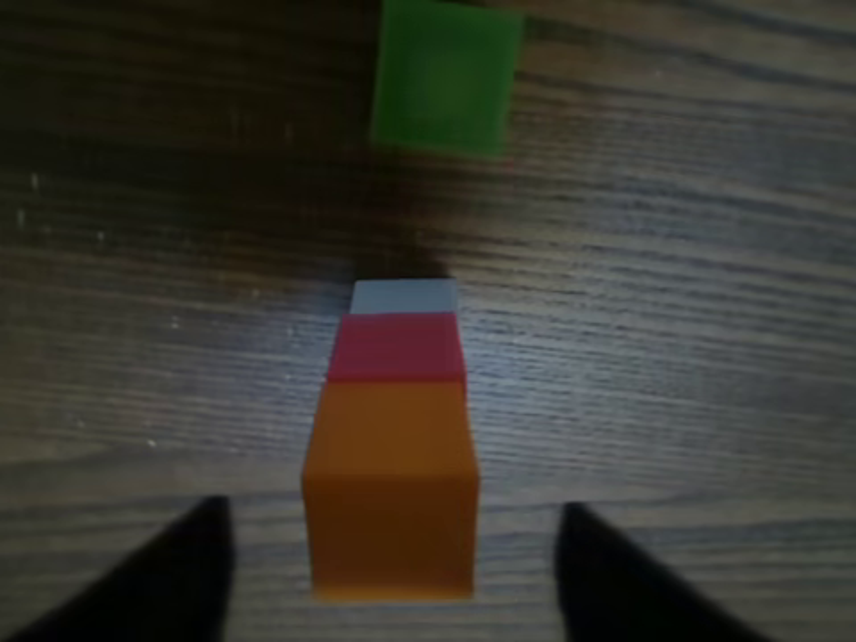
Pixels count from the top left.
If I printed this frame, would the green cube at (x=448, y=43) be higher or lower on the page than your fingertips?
higher

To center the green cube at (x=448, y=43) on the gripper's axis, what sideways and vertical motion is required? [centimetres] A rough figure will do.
1 centimetre to the right, 7 centimetres up

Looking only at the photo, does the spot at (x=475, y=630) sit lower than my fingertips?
yes

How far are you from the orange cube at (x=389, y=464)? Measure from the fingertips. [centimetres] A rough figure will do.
about 2 centimetres

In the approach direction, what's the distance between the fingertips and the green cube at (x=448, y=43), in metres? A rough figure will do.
about 0.05 metres

